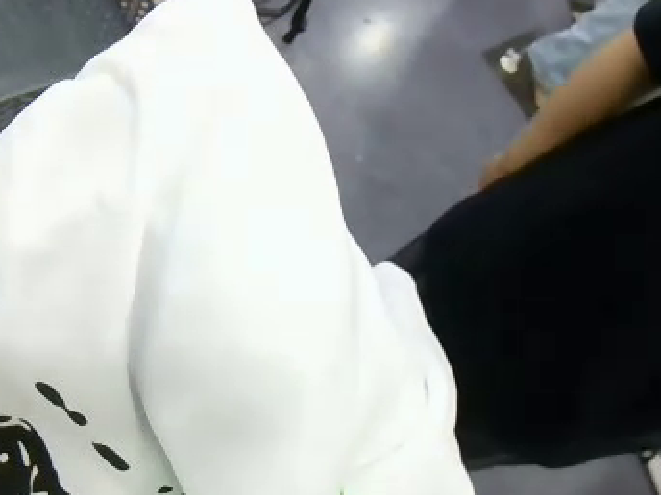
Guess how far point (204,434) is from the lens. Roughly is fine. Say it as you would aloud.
Eleven centimetres.

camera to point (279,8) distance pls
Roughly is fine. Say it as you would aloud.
One hundred ninety-four centimetres.

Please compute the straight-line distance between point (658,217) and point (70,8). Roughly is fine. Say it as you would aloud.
Fifty-nine centimetres.

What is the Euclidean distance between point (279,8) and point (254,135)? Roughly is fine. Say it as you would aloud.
One hundred ninety-four centimetres.

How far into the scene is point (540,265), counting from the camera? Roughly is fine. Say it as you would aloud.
Sixty-six centimetres.

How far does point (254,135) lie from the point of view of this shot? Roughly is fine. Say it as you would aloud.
Twelve centimetres.

